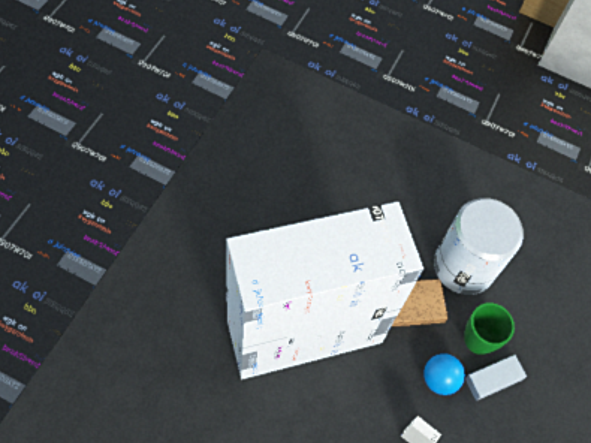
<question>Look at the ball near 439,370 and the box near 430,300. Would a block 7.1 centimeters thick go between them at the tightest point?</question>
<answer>Nope</answer>
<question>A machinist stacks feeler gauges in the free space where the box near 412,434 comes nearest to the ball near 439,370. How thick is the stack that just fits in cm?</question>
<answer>4.4 centimeters</answer>
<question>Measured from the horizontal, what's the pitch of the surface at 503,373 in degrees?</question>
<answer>0°</answer>
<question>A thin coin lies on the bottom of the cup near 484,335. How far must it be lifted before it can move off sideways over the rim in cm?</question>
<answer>5.3 centimeters</answer>
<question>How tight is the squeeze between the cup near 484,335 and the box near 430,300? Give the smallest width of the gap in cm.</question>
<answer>2.2 centimeters</answer>
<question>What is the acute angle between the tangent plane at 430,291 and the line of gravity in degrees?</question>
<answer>90°</answer>
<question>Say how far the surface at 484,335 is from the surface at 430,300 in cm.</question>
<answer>7.4 centimeters</answer>
